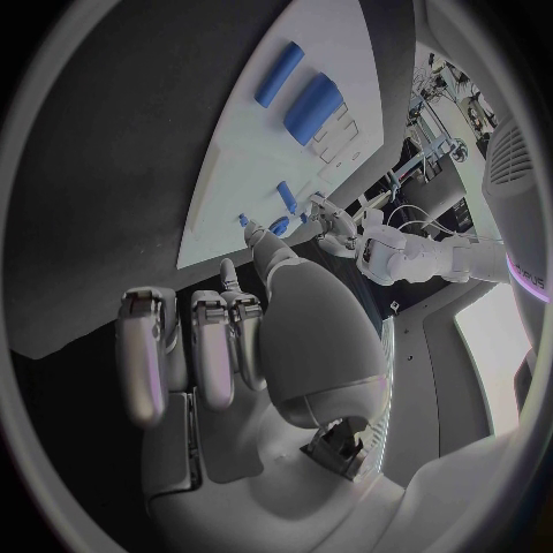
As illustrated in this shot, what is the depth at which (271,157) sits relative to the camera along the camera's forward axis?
17.0 cm

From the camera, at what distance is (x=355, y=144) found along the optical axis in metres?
0.23

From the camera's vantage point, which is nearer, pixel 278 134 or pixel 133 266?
pixel 278 134

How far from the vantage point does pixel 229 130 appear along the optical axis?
0.385 feet

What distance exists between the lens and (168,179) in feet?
0.41

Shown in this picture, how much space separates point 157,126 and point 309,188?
0.933 ft

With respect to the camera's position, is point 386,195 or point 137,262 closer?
point 137,262

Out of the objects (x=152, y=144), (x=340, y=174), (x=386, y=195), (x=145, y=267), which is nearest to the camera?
(x=152, y=144)

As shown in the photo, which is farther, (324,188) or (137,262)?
(324,188)

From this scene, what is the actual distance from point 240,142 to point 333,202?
45.9cm

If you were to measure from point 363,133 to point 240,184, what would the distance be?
23.7 cm

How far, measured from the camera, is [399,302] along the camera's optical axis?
2249mm

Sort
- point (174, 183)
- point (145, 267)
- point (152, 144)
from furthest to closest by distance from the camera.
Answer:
point (145, 267)
point (174, 183)
point (152, 144)

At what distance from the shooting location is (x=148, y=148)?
8.7 centimetres

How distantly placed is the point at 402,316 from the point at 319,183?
9.824 ft

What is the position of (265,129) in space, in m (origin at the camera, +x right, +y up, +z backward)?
(-0.007, 0.123, -0.135)

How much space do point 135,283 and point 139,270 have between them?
3.4 centimetres

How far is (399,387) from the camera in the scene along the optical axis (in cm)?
136.6

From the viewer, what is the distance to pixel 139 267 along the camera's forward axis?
0.643 feet

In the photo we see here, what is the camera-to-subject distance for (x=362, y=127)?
7.50 inches

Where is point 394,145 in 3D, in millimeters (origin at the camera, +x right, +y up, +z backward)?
(377, 323, -327)

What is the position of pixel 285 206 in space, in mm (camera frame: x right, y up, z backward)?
(27, 120, -323)
